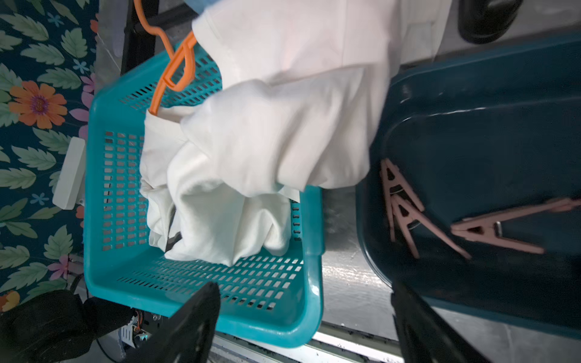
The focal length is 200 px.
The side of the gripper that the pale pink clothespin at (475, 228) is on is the right.
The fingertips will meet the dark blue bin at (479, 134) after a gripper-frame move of 6.2 inches to the right, 1.5 inches up and 4.6 inches forward.
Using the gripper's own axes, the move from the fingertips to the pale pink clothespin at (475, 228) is 6.0 inches to the right, 1.2 inches down and 3.1 inches forward.
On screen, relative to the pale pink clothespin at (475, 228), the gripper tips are lower.
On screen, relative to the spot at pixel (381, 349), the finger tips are higher.
